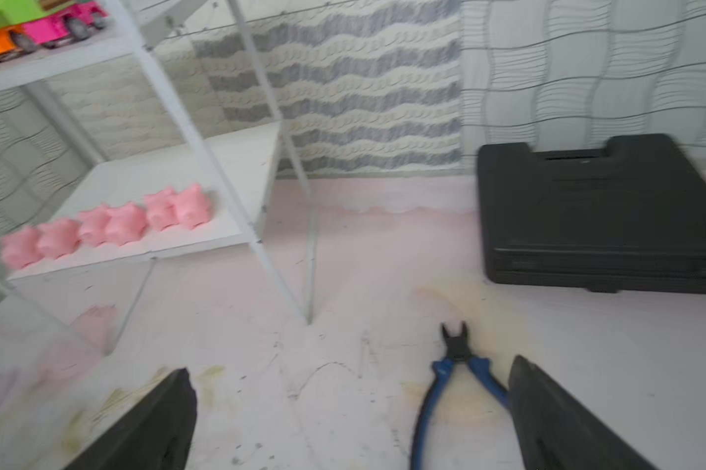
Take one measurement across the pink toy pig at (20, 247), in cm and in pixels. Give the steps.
Actual size ~ 3.6 cm
Edges: (14, 232), (28, 264)
Size in pixels = sqrt((28 - 14)**2 + (264 - 232)**2) = 35 px
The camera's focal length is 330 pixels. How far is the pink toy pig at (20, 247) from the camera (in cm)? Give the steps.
Distance = focal length * actual size / size in pixels = 330 * 3.6 / 35 = 33.9 cm
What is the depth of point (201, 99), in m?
0.61
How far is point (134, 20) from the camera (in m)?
0.20
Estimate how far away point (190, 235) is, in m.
0.33
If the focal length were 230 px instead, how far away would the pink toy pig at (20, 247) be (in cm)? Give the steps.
Distance = focal length * actual size / size in pixels = 230 * 3.6 / 35 = 23.7 cm
